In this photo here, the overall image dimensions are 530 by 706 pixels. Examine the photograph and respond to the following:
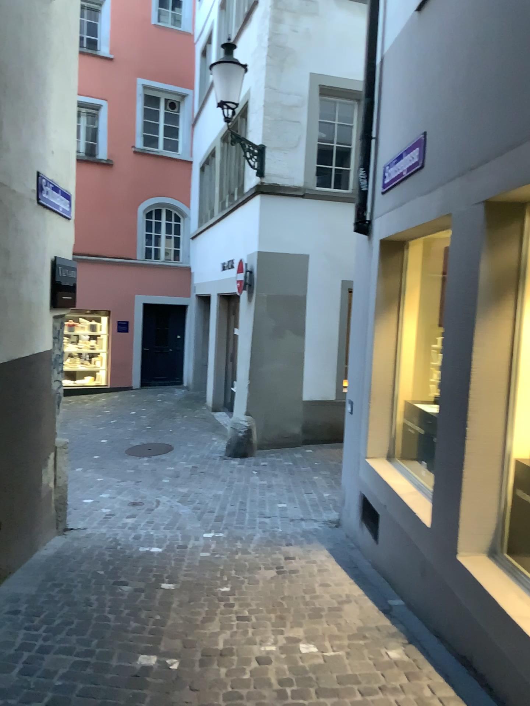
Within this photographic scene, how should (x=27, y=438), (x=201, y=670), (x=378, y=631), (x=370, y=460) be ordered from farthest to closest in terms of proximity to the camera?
(x=370, y=460)
(x=27, y=438)
(x=378, y=631)
(x=201, y=670)

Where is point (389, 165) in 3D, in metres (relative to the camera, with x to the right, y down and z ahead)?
(0.88, -1.26, 4.11)

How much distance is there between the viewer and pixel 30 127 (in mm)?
3801

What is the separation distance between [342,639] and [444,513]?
0.83m

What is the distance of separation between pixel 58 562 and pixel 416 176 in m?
3.53

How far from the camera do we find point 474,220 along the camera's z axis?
2828 mm

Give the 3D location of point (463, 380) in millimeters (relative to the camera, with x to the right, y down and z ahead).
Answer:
(993, 176, 2916)

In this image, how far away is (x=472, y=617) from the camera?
2.62 meters

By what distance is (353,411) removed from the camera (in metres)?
4.79

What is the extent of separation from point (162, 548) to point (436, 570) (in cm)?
233

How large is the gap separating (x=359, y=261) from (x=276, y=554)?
7.92ft

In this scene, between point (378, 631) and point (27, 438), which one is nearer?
point (378, 631)

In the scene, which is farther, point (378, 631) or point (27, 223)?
point (27, 223)

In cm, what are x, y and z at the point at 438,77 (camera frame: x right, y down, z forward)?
(99, -152, 333)

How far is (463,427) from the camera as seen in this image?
2.94 metres

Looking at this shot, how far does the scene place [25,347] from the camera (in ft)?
13.3

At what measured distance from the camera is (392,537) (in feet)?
12.5

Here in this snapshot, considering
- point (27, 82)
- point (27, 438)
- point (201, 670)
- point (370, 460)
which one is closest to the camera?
point (201, 670)

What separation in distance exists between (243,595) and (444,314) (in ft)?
6.90

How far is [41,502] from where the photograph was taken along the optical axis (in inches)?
176

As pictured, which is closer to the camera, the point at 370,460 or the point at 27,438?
the point at 27,438

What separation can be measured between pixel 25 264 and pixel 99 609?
7.34ft

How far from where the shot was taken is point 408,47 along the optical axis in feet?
12.8
